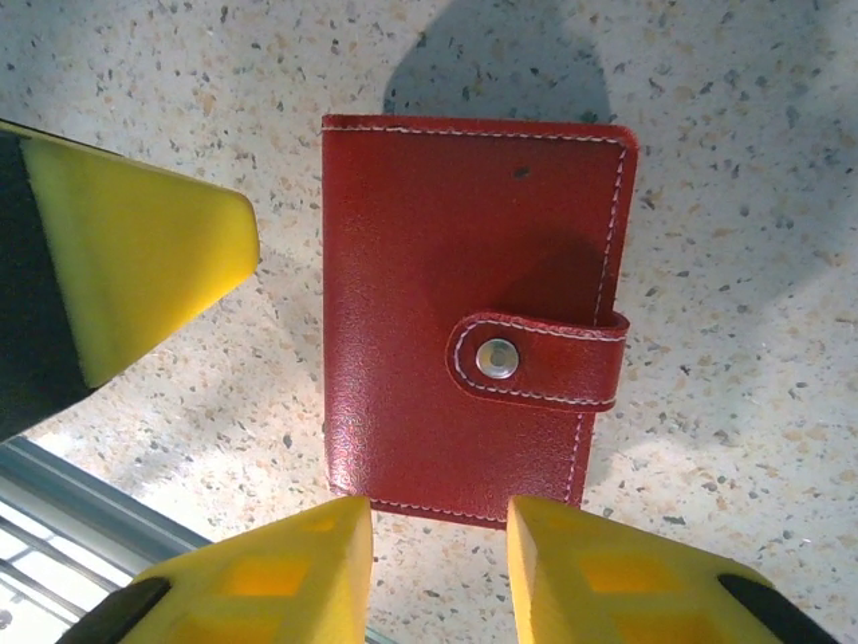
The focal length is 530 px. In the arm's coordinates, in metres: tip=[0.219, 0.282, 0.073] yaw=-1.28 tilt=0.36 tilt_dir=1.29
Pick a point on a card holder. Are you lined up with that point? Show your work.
Card holder: at (469, 269)
Where the gripper would land: (488, 424)
Error right in the image ~ -0.004 m
Error up in the image ~ 0.039 m
Image right, in the arm's axes = (cos(yaw), sin(yaw)) = (cos(-1.28), sin(-1.28)) = (0.287, -0.958)
Image up, in the arm's axes = (-sin(yaw), cos(yaw)) = (0.958, 0.287)
Move = error right * image right + error up * image up = -0.004 * (0.287, -0.958) + 0.039 * (0.958, 0.287) = (0.036, 0.015) m
Target = tip + move = (0.219, 0.282) + (0.036, 0.015) = (0.255, 0.297) m
Distance to move = sqrt(0.036**2 + 0.015**2) = 0.039 m
Lined up (within 0.02 m)? 0.039 >= 0.02, so no
